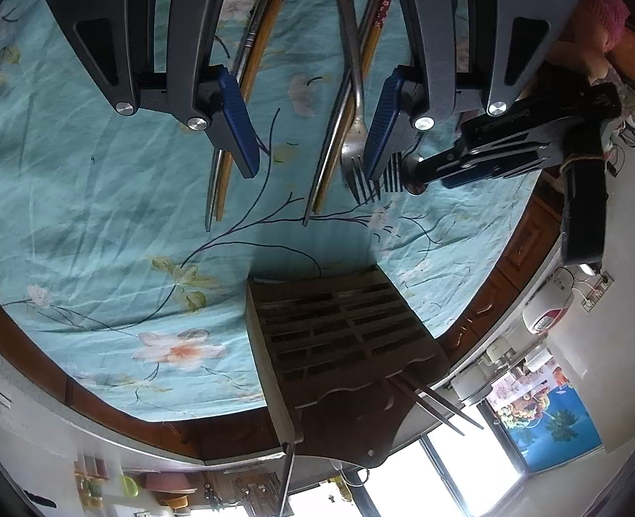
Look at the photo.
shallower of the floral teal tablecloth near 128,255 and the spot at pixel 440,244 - The floral teal tablecloth near 128,255.
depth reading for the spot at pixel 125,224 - 0.14m.
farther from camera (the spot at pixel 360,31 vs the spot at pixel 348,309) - The spot at pixel 348,309.
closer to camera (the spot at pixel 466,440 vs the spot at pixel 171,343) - The spot at pixel 171,343.
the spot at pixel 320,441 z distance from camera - 0.18m.
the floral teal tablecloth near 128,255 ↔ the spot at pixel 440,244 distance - 0.33m.
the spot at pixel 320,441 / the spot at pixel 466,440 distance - 2.33m.
